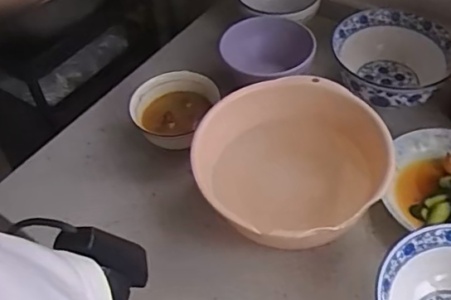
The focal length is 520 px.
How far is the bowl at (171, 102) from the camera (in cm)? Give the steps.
Edge pixels: (195, 72), (151, 143)
Physical span ≈ 11.7 cm
Span in pixels = √((195 − 151)² + (143 − 72)²) = 84 px
Distance = focal length × physical span ÷ span in pixels = 520 × 11.7 ÷ 84 = 72.4 cm
